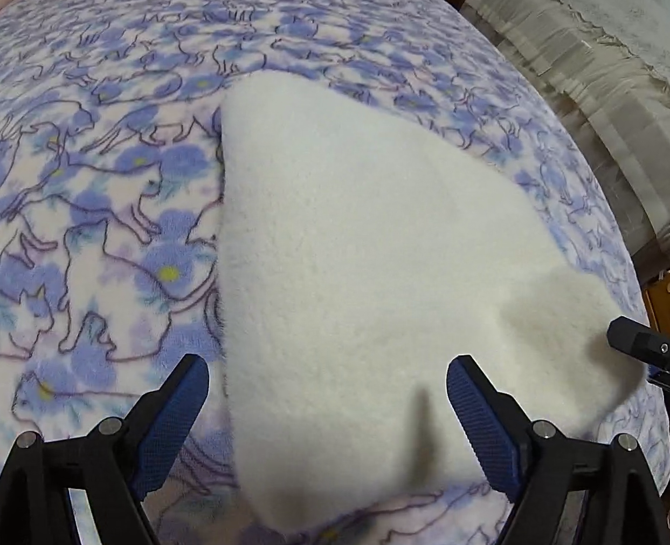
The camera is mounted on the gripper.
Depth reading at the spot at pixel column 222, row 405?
0.183 m, roughly.
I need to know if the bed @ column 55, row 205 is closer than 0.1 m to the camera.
Nope
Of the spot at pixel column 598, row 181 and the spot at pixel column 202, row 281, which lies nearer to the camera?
Going with the spot at pixel column 202, row 281.
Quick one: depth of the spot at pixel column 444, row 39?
Roughly 0.563 m.
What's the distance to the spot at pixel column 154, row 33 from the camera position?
Its depth is about 0.332 m.
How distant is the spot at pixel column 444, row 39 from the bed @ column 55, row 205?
roughly 0.745 m
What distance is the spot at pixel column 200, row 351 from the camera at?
It's 0.193 m away.
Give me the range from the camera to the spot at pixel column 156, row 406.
Roughly 0.080 m from the viewpoint.
